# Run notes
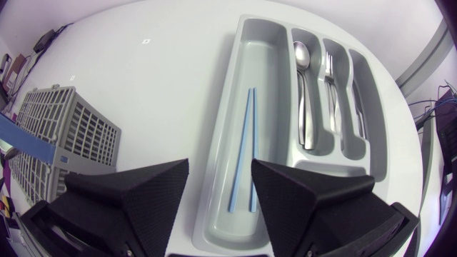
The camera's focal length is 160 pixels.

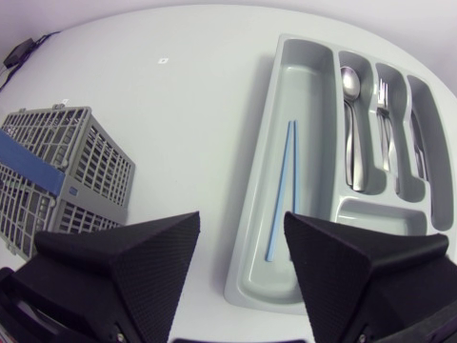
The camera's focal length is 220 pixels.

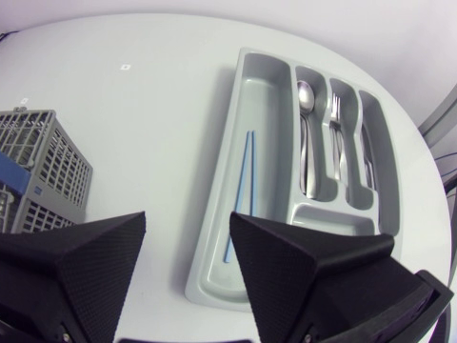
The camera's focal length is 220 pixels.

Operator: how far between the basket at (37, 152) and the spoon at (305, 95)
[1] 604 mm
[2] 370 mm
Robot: [2] 370 mm
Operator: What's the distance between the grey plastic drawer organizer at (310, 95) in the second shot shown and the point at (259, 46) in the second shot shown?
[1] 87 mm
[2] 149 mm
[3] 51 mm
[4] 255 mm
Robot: [2] 149 mm
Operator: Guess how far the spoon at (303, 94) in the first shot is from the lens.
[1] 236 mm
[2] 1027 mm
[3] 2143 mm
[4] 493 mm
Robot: [1] 236 mm
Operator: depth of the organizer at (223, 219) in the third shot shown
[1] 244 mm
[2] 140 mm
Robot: [1] 244 mm
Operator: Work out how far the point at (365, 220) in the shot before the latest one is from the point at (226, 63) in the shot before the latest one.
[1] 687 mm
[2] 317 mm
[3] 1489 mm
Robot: [2] 317 mm
